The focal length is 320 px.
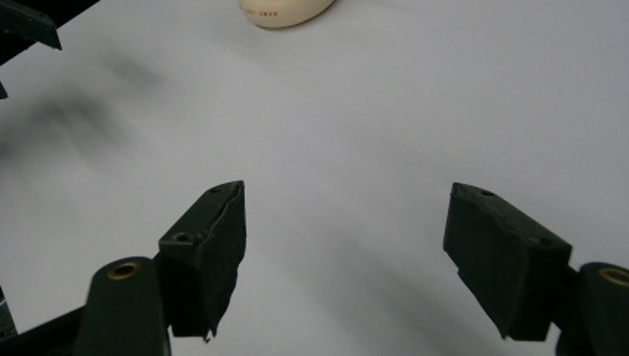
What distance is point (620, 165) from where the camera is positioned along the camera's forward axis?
155mm

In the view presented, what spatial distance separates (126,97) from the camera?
0.315 m

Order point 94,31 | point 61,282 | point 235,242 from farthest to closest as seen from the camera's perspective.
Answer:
point 94,31 → point 61,282 → point 235,242

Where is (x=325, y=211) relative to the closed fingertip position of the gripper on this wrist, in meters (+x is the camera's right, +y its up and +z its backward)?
(-0.002, -0.013, -0.075)

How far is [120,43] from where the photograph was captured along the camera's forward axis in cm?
38.1

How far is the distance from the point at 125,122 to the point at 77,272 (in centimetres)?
13.9

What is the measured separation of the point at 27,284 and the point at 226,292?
0.234 metres

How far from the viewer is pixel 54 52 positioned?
42.2cm

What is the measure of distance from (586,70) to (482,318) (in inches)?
6.21

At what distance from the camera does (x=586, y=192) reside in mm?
153

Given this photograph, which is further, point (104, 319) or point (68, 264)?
point (68, 264)

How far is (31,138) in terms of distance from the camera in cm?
32.4

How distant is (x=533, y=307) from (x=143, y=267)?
84 mm

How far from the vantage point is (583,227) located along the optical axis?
14.5 centimetres

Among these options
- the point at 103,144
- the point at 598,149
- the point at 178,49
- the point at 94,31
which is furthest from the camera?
the point at 94,31

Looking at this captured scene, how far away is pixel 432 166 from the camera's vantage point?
0.599ft

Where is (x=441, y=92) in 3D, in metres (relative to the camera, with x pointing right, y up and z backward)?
(0.082, 0.055, -0.208)

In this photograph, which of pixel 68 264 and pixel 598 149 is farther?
pixel 68 264

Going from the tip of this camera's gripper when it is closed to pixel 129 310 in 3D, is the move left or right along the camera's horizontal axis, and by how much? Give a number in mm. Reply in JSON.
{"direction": "left", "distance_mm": 41}

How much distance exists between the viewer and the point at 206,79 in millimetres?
292

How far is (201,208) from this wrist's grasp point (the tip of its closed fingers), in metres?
0.048

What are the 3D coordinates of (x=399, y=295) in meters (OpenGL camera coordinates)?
(0.041, -0.056, -0.153)

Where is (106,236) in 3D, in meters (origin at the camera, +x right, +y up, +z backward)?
(-0.147, -0.042, -0.227)

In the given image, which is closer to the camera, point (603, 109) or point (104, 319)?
point (104, 319)

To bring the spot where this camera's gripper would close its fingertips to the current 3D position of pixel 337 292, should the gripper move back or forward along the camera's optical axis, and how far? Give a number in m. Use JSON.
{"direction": "forward", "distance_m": 0.049}

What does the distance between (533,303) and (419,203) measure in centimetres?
10.5
